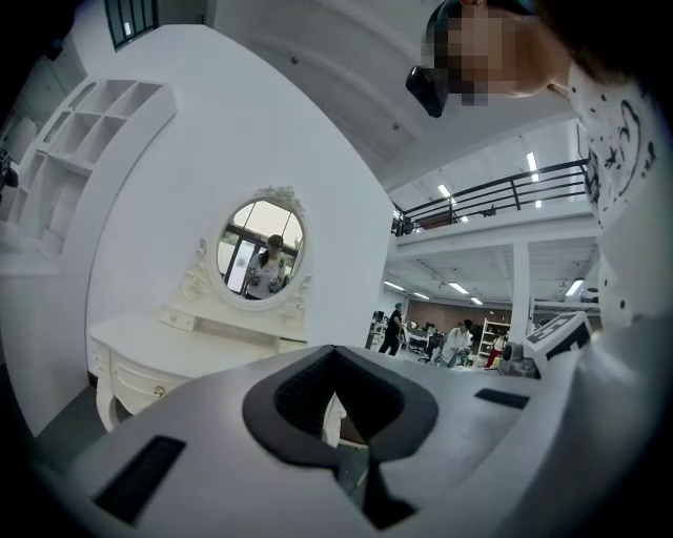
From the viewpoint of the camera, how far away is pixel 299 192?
89.1 centimetres

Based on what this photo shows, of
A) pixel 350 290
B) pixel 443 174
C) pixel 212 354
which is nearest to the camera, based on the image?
pixel 212 354

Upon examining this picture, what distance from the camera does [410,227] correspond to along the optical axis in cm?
362.3

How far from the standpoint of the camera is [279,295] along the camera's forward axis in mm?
813

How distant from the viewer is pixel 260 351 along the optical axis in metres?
0.623

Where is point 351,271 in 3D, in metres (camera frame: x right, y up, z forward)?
(0.106, -0.019, 1.085)

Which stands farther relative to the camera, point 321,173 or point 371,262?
point 371,262

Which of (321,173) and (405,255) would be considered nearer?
(321,173)

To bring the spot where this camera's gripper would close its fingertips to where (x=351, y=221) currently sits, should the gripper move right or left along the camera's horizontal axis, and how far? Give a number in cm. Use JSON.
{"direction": "right", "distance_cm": 10.1}

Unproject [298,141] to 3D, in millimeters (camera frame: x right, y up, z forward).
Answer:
(-259, 869, 894)

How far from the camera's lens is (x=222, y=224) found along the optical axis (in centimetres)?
68.1

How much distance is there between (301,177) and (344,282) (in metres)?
0.732

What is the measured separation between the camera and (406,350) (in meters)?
5.406

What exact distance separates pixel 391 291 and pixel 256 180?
4.910m

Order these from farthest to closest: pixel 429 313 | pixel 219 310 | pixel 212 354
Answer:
pixel 429 313 > pixel 219 310 > pixel 212 354

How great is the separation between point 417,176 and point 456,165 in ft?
3.996

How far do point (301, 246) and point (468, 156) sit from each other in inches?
202.00

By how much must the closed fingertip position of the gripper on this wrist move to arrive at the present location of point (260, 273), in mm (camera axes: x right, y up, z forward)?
(-417, 27, 698)

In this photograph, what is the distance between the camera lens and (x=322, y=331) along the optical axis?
3.126 feet

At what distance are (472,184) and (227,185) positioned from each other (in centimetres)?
599.5

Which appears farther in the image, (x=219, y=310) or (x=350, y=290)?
(x=350, y=290)

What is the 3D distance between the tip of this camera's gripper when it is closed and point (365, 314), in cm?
110.4

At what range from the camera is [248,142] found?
29.11 inches

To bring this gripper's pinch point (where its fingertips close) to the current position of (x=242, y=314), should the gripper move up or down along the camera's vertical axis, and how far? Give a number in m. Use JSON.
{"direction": "down", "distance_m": 0.179}

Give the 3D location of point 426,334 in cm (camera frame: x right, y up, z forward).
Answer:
(317.1, -232.4, 493.5)

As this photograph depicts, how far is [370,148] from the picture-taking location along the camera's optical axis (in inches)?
163.98

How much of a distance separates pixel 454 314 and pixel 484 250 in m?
4.199
